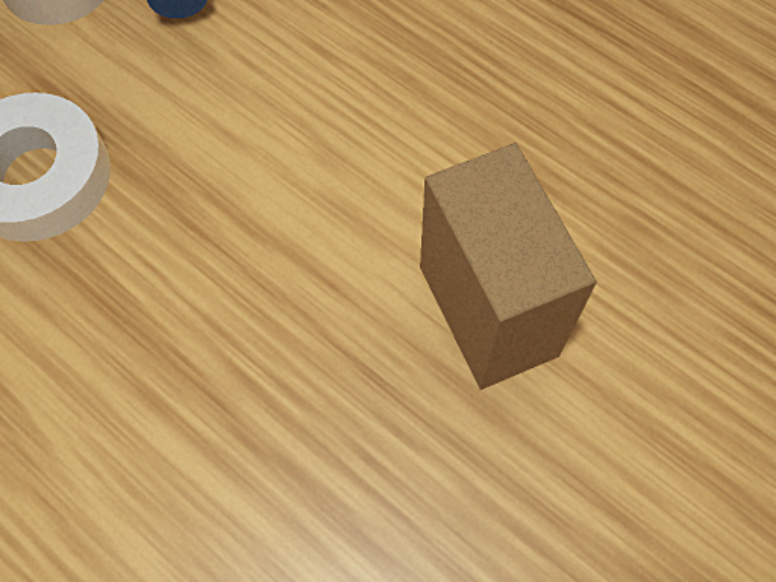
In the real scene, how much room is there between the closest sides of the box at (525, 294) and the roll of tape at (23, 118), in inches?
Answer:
6.1
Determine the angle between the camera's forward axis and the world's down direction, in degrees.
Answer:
24
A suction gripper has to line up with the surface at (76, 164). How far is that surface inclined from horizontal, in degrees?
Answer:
0
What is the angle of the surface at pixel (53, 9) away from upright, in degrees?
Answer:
0
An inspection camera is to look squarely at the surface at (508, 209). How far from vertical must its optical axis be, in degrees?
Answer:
0
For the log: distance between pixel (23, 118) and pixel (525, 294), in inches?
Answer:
10.2
